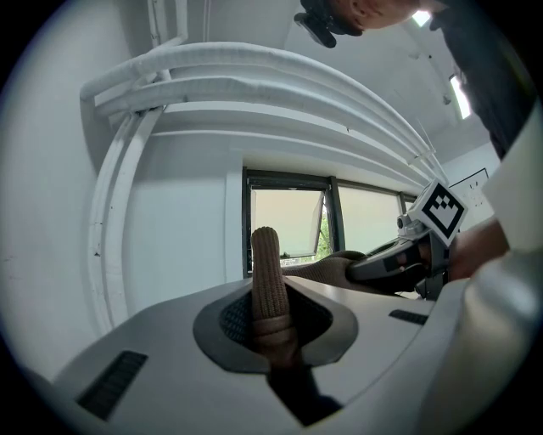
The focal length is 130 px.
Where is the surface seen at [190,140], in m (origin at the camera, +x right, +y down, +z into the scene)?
(-0.571, -0.538, 0.734)

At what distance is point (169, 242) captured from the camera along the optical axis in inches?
23.79

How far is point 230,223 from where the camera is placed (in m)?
0.701

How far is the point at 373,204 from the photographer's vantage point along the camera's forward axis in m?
1.539

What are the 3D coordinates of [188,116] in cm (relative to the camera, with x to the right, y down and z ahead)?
(-59.6, -72.1, 68.4)

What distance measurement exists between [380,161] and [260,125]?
1.474 m

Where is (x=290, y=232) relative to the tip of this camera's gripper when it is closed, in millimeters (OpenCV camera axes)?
(196, 113, 1265)

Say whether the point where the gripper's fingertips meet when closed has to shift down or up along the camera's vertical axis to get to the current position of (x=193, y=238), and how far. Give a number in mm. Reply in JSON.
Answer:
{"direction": "down", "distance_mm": 65}

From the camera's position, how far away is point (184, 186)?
679 mm

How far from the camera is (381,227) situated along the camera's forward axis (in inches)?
60.04

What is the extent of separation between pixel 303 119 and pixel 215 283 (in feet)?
4.118

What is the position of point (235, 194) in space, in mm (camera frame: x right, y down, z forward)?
(-216, -137, 740)

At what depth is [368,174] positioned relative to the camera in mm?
1188

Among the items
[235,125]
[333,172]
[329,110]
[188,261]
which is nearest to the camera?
[188,261]

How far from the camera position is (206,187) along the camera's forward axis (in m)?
0.711

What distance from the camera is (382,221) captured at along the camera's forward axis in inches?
61.01

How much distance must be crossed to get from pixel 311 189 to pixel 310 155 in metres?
0.381

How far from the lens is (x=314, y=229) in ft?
4.763

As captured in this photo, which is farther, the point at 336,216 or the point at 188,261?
the point at 336,216

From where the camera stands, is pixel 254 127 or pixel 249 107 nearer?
pixel 249 107

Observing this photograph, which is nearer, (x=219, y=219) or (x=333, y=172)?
(x=219, y=219)

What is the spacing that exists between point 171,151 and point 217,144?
0.326 metres

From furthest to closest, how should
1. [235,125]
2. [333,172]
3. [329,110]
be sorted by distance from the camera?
1. [333,172]
2. [235,125]
3. [329,110]

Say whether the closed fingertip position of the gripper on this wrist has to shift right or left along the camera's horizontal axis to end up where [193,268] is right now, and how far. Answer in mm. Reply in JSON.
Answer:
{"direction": "left", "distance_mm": 439}

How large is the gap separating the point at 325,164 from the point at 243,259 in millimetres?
1050

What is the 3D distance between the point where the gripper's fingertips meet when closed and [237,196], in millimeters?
687

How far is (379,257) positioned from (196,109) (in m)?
1.143
